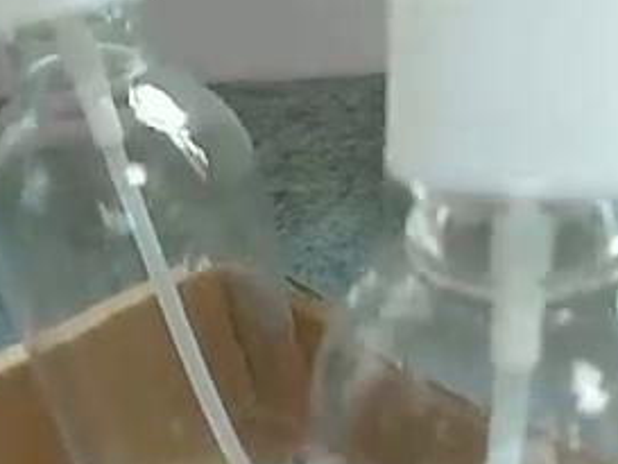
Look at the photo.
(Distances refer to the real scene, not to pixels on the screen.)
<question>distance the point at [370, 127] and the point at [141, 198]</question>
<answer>0.203 meters</answer>
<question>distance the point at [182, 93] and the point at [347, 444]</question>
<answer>0.068 meters</answer>
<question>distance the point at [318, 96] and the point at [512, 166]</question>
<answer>0.289 meters</answer>
